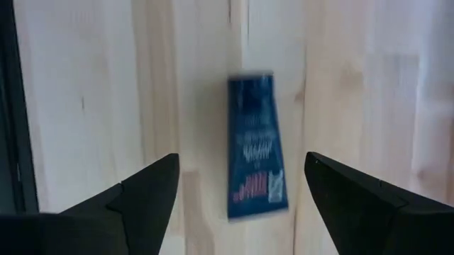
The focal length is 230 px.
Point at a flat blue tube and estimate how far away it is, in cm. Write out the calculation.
Position in the image: (256, 144)
Edges: (228, 147), (280, 143)
Size in pixels = sqrt((280 - 228)^2 + (147 - 143)^2) = 52 px
Real size: about 3.3 cm
Depth = focal length * real size / size in pixels = 230 * 3.3 / 52 = 14.6 cm
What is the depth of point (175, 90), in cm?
15.2
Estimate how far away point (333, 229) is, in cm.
8.5
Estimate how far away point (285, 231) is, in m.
0.17
